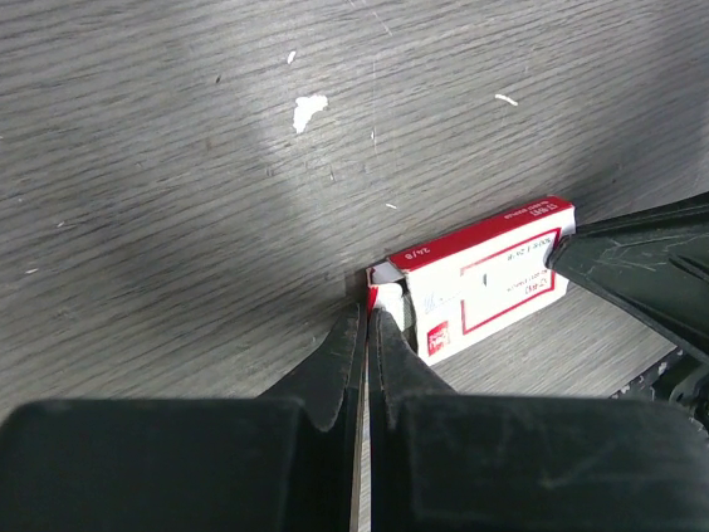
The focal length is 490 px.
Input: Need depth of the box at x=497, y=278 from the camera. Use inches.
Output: 6.3 in
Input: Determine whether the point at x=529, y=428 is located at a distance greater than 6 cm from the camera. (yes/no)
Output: No
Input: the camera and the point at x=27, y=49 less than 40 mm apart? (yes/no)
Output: No
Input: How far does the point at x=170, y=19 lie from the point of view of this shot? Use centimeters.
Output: 9.9 cm
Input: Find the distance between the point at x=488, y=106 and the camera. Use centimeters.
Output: 14.5 cm
